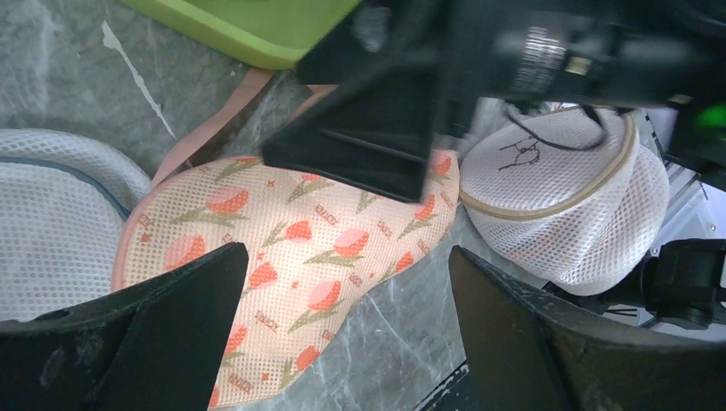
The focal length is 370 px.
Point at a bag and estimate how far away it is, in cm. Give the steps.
Position in the image: (292, 248)
Opposite edges: (218, 160), (355, 303)
Span in the image = √((355 − 218)² + (303 − 160)²) = 198 px
Real span ≈ 15.9 cm
Distance from the camera = focal length × real span / span in the image = 370 × 15.9 / 198 = 29.7 cm
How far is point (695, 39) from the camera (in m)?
0.15
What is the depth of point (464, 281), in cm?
12.5
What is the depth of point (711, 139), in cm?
16.3
